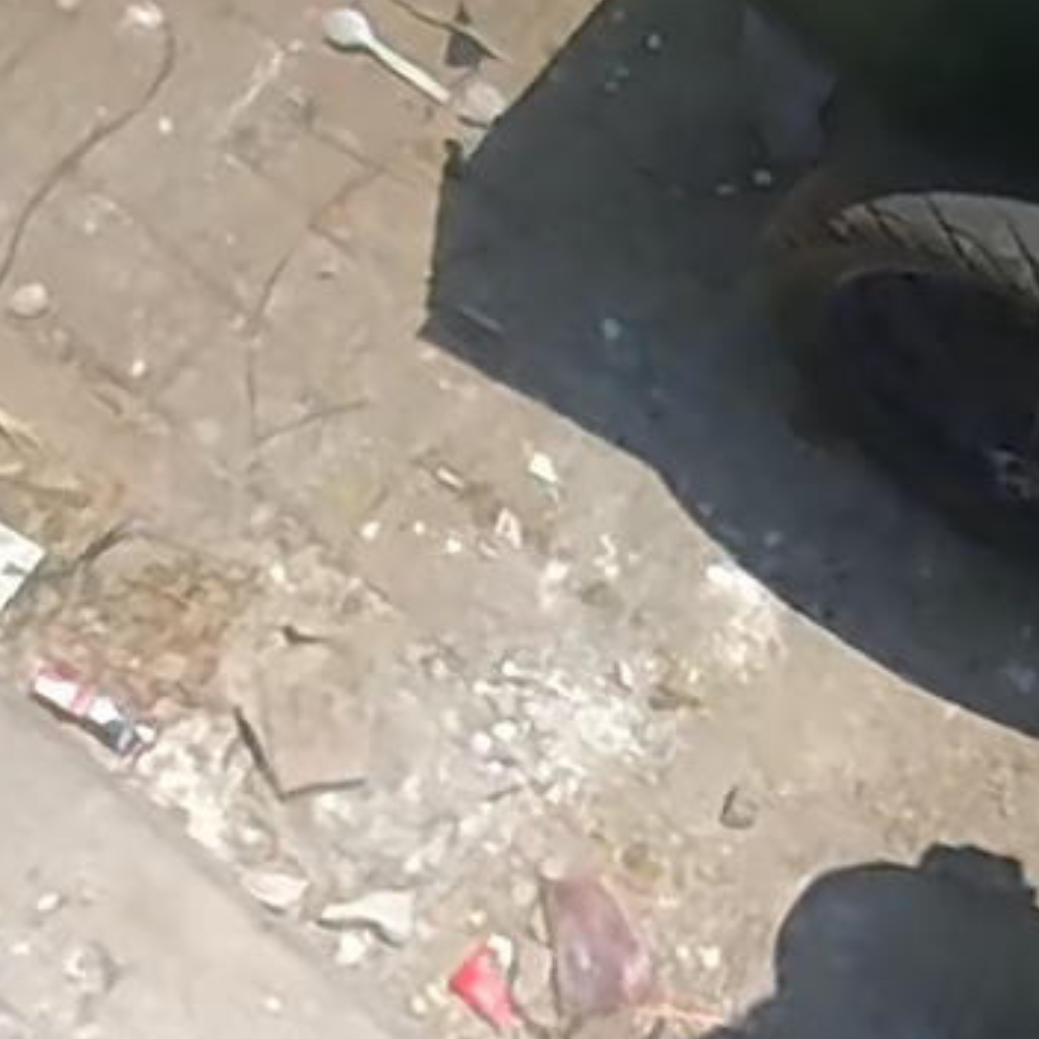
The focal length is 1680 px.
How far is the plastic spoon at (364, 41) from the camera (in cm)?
153.4
